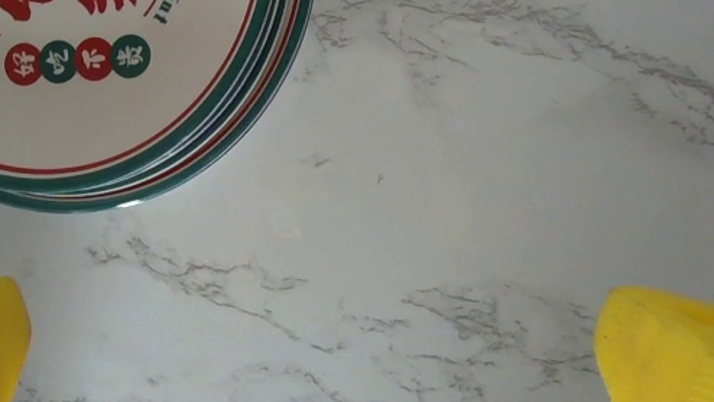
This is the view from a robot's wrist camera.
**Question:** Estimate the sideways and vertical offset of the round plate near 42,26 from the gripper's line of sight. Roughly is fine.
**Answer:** 4 inches left, then 0 inches up

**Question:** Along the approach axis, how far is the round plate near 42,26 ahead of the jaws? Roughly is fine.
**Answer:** 6 inches

